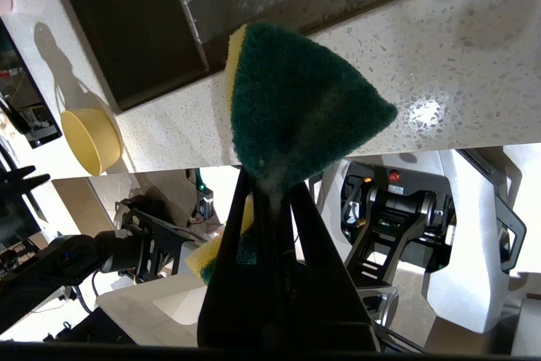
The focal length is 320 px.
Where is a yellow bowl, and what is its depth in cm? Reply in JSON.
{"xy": [88, 129], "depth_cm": 50.2}
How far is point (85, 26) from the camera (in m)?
0.499
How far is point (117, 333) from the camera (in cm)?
30.9
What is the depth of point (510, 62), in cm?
17.4
